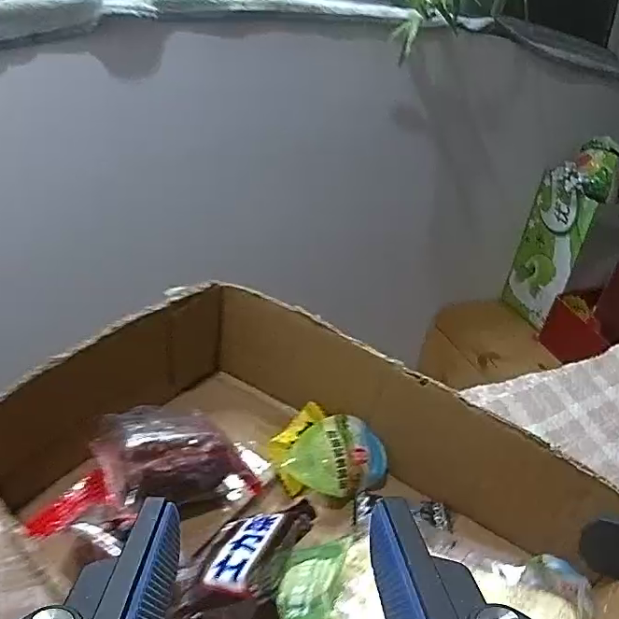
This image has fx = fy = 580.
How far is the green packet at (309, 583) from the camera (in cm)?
19.6
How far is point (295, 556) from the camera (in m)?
0.204
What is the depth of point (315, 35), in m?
0.527
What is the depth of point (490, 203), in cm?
77.3
